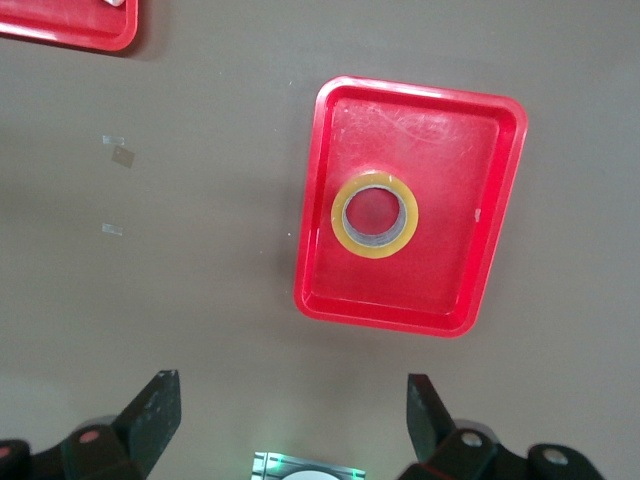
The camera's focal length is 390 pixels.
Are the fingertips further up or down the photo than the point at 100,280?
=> In the photo, the fingertips appear further down.
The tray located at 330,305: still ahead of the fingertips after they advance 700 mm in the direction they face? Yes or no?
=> No.
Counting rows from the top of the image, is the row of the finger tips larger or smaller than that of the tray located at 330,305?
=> The row number is larger for the finger tips.
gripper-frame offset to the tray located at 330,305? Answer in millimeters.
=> Shift 27 mm right, 81 mm down and 401 mm forward.
